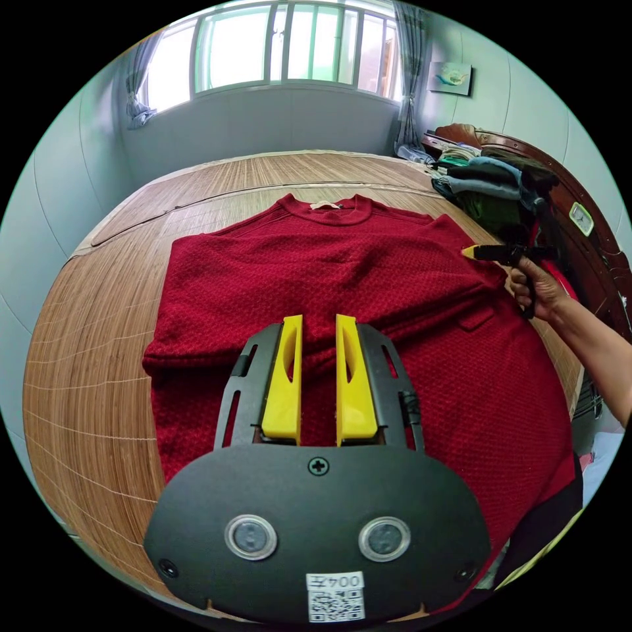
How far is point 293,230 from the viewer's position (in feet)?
0.896

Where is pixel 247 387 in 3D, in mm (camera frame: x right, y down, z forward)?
(-31, 29, 76)

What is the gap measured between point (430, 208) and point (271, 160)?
2.436 feet

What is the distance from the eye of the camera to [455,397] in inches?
5.76

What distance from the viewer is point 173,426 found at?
11.7 cm

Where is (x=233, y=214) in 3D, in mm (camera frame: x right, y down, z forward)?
(-177, -222, 326)

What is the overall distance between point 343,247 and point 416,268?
102mm

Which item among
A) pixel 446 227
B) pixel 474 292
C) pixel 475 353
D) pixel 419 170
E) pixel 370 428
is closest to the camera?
pixel 370 428

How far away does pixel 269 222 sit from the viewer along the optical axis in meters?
0.286

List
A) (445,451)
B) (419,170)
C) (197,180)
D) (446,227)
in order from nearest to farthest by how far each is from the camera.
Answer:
(445,451) → (446,227) → (197,180) → (419,170)

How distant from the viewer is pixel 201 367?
148 mm

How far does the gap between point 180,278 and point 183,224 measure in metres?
0.235

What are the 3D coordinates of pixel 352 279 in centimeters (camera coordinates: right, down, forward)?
(3.8, -4.6, 19.7)

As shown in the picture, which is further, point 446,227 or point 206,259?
point 446,227

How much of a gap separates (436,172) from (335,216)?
3.656 ft

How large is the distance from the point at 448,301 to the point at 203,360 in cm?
27.3

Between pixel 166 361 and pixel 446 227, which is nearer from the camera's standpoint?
pixel 166 361

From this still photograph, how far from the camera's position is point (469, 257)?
264 mm

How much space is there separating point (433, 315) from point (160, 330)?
0.959ft

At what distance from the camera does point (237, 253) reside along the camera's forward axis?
0.749 ft

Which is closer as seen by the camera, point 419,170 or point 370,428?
point 370,428

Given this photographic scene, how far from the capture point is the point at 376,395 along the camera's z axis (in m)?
0.074

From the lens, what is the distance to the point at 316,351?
0.526 ft
